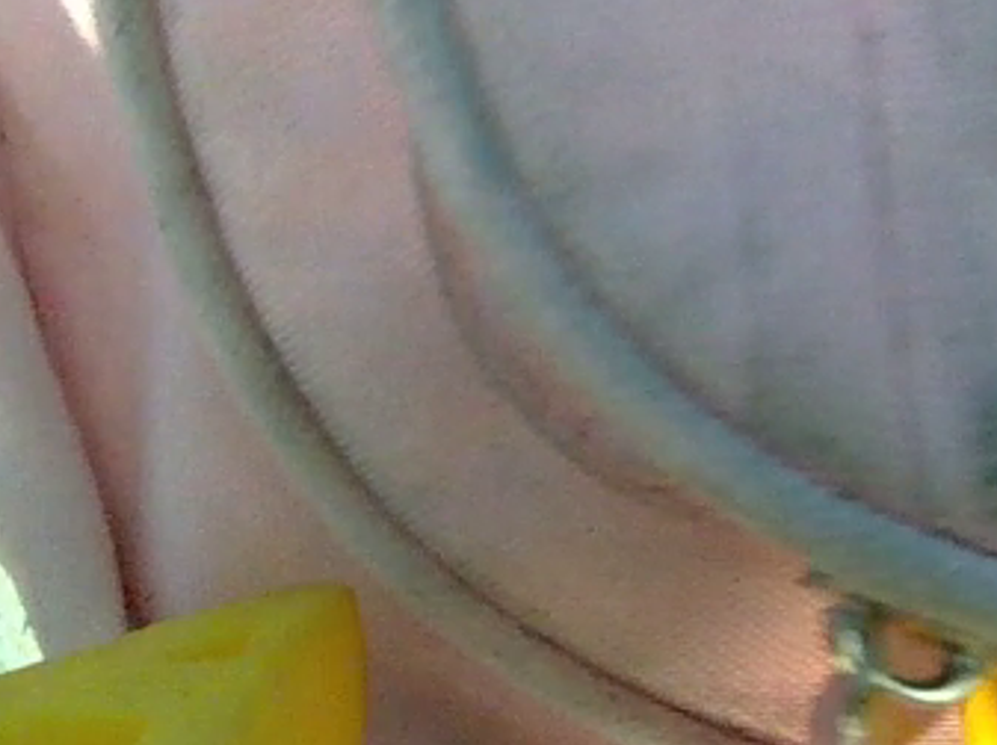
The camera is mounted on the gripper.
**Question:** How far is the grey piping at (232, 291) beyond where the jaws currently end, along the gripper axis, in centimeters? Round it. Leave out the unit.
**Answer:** 1

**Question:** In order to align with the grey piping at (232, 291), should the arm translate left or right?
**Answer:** left

